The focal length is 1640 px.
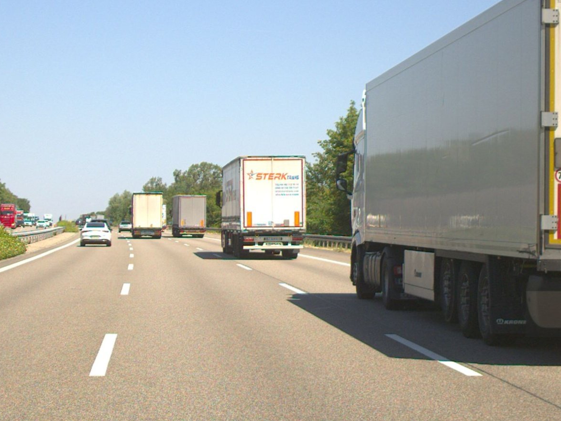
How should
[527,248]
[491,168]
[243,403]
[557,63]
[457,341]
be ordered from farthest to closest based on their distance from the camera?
[457,341] → [491,168] → [527,248] → [557,63] → [243,403]

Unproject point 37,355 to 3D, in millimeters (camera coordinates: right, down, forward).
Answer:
(-2771, 1641, 18574)

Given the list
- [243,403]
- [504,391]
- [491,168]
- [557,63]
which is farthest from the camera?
[491,168]

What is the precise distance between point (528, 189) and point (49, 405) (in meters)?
6.73

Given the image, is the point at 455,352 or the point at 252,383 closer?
the point at 252,383

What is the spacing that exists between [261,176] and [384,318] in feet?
121

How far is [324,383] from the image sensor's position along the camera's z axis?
1542 centimetres

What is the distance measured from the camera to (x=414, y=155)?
86.1 feet

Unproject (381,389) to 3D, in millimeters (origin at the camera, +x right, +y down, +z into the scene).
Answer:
(921, 1620, 14996)

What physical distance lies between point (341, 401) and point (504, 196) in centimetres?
594

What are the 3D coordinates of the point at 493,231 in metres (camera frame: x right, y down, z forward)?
(2.57, 0.26, 19.85)

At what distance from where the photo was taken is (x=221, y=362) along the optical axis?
17.8 m

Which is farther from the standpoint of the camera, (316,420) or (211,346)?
(211,346)

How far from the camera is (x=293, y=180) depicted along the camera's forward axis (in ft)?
207

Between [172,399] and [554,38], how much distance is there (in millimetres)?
5487

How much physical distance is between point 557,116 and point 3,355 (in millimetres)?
6746

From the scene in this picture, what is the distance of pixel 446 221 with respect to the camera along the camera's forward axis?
75.8 ft

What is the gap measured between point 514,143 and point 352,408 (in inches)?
243

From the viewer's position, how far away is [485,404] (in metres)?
13.9

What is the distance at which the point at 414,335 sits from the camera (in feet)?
72.3

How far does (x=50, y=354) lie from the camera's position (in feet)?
61.3

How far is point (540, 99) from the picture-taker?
17.5 meters

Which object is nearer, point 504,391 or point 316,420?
point 316,420
